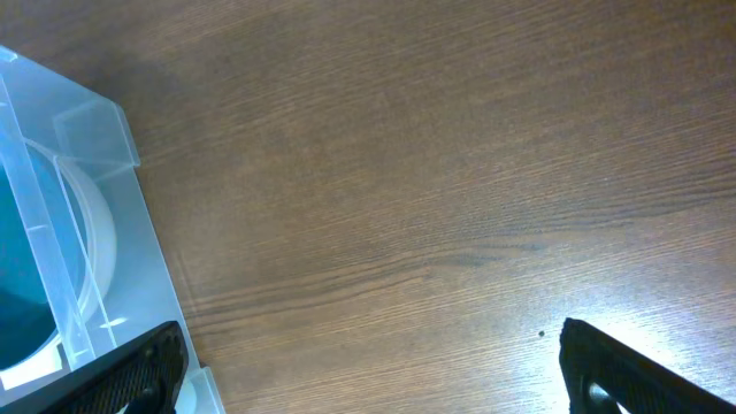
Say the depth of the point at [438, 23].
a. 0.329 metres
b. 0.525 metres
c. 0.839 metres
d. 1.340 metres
a. 0.329 metres
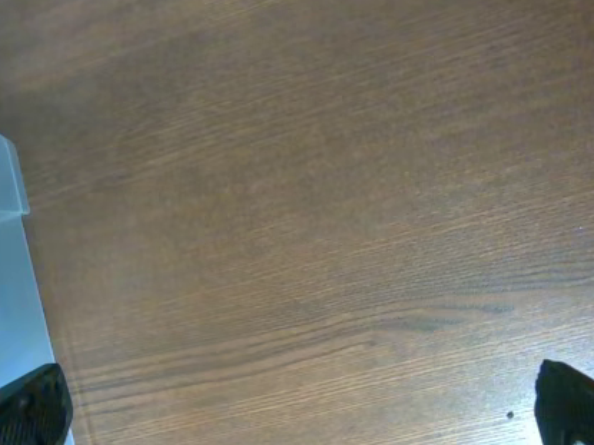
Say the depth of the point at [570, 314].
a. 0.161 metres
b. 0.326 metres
b. 0.326 metres
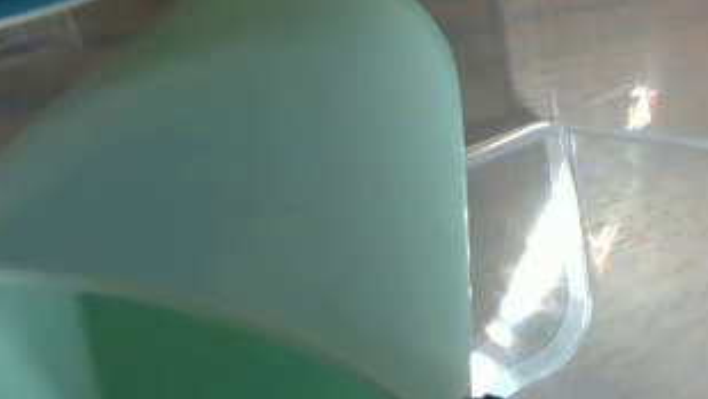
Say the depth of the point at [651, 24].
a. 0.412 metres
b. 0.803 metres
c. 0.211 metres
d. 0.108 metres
c. 0.211 metres
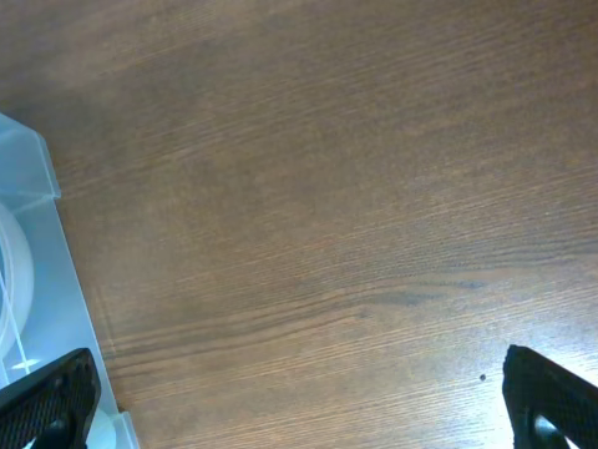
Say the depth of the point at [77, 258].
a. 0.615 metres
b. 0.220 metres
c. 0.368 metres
c. 0.368 metres
